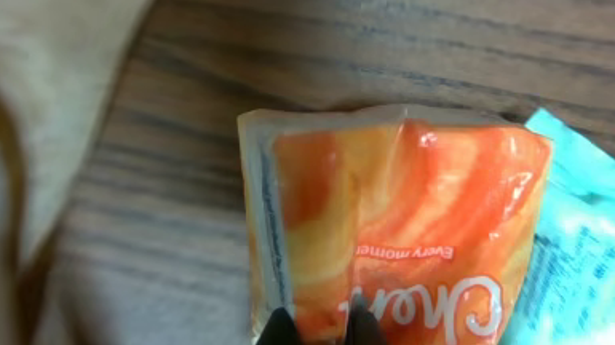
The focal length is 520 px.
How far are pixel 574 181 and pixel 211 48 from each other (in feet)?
0.256

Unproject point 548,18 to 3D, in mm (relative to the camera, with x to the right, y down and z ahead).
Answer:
(53, -34, 110)

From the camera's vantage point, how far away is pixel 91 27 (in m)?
0.090

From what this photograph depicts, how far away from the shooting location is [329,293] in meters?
0.088

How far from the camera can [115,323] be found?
12.4cm

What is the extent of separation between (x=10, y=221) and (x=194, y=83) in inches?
1.75

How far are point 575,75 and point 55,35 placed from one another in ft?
0.351

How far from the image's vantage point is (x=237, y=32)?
10.7 centimetres

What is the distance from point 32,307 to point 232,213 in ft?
0.150

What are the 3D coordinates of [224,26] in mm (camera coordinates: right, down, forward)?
(-17, -30, 107)

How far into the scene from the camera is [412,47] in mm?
110

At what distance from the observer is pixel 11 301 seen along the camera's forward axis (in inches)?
4.22

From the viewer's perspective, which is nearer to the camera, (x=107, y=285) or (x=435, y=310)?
(x=435, y=310)

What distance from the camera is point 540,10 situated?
0.110 meters

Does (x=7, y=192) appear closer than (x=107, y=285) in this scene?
Yes

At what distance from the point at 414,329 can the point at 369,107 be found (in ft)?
0.151

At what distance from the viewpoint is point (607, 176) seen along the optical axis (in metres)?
0.099

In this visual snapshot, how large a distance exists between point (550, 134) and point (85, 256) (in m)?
0.103

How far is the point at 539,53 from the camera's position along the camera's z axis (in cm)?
11.2

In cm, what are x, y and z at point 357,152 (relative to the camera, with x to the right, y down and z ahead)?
(0.9, -0.4, 8.9)
